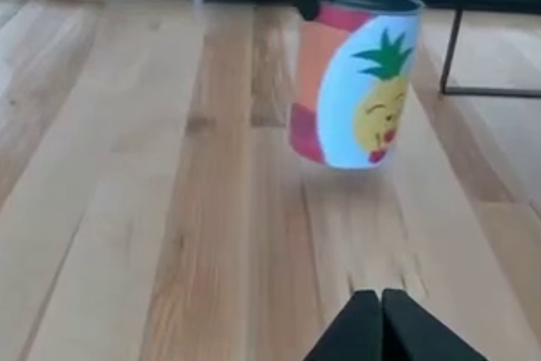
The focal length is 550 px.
width of the pineapple label located at (356, 48)? -> Something like 6.1 cm.
Give the depth of the pineapple label located at (356, 48) relative to the camera. -> Somewhere near 27.4 cm.
